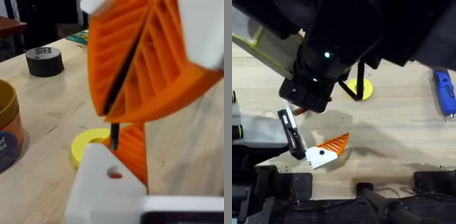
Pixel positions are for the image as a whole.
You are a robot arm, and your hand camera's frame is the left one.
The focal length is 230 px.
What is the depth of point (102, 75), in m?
0.143
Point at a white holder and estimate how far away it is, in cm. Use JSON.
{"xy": [105, 185], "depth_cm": 9.9}
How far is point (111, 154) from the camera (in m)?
0.121
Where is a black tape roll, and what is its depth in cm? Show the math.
Location: (45, 61)
Opposite edges: (28, 65), (61, 58)
Size in the image = sqrt((61 - 28)^2 + (65 - 58)^2) = 34 px
Actual size ≈ 8.1 cm
Distance = focal length * actual size / size in the image = 230 * 8.1 / 34 = 54.8 cm
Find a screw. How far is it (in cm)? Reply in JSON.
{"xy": [113, 134], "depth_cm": 12.3}
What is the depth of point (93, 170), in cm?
10.8
